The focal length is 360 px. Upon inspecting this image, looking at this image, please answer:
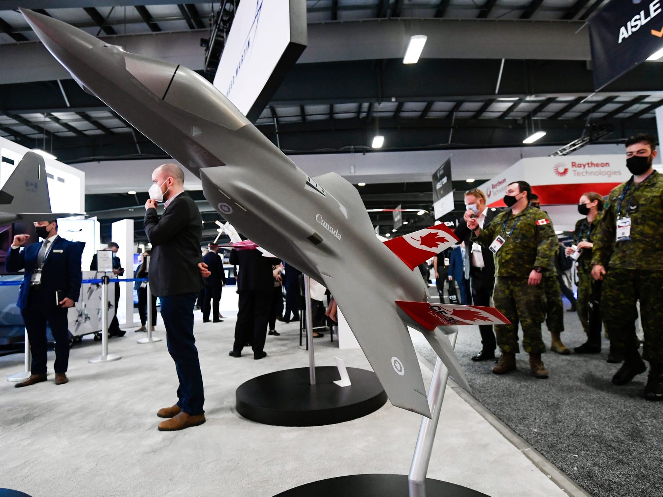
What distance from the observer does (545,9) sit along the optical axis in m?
6.58

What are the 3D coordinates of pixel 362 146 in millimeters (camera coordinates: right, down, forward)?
(921, -3032, 10788)

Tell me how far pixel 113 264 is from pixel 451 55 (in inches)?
281

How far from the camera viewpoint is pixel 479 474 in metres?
1.55

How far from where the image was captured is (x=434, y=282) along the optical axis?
28307 mm

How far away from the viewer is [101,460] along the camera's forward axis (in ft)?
6.14

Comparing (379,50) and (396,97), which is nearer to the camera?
(379,50)

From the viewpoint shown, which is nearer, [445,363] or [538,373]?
[445,363]

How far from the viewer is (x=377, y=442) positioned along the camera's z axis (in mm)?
1920

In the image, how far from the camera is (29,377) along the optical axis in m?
3.56

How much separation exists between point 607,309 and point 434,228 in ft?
6.25

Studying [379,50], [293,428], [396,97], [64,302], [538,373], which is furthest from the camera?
[396,97]

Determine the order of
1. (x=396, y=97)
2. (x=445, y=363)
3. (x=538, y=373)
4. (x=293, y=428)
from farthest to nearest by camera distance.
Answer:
(x=396, y=97) > (x=538, y=373) > (x=293, y=428) > (x=445, y=363)

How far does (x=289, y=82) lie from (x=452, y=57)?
3.28 m

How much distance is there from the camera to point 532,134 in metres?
10.9

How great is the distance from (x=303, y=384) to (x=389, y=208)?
15.2 meters

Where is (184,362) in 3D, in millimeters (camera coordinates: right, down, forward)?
(-886, 685, 2230)

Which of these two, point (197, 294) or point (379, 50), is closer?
point (197, 294)

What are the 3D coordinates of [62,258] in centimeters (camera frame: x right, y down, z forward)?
(-258, 10, 359)

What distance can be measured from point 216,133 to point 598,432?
2.31 meters

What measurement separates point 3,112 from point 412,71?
8.71m

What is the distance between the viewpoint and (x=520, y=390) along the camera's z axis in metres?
2.56

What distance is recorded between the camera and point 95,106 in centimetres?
791
